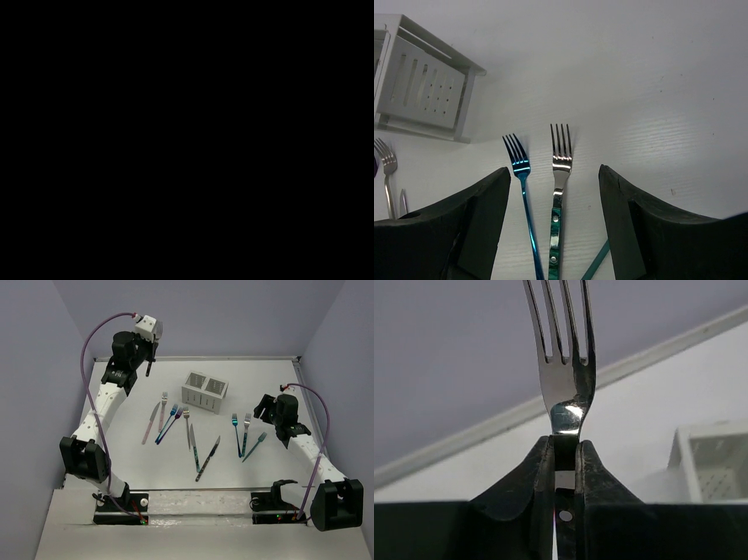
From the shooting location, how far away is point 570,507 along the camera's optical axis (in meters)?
0.074

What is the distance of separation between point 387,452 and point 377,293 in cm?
30.7

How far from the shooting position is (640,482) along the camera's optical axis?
0.485m

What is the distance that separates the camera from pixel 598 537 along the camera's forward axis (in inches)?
1.25

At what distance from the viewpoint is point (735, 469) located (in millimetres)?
411

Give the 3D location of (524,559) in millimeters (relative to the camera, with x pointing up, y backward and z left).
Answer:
(-24, -58, 6)

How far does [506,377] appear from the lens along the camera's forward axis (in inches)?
21.12

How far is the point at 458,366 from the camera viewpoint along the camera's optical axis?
47.7 cm

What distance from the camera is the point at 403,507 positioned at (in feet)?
0.116

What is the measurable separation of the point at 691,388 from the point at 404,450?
0.504 meters

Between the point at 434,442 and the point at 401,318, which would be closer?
the point at 401,318

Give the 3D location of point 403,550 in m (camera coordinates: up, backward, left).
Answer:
(-0.012, -0.032, 0.015)

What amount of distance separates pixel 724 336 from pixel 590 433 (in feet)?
1.029

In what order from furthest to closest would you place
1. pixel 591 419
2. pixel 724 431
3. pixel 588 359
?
pixel 591 419, pixel 724 431, pixel 588 359

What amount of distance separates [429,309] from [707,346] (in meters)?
0.464

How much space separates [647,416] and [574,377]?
1.359 ft

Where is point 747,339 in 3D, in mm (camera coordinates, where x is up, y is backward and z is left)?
(147, -576, -341)

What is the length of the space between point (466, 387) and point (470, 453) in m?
0.114

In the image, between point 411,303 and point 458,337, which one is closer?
point 411,303

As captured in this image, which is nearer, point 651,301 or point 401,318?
point 401,318

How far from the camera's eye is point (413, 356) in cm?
43.3

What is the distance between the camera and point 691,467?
35.1 centimetres

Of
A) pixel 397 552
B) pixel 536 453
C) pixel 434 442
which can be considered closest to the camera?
pixel 397 552
